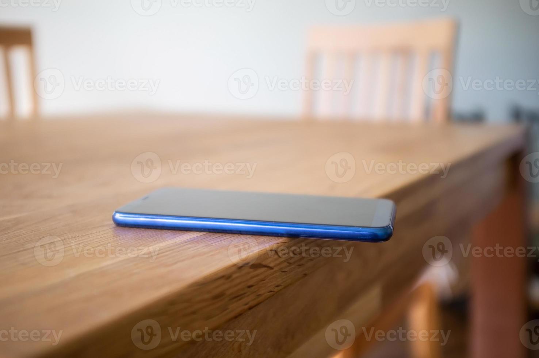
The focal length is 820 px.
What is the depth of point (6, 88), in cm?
228.6
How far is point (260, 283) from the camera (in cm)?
76.6
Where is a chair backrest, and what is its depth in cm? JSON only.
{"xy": [381, 71], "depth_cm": 227.5}
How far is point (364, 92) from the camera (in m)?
2.329
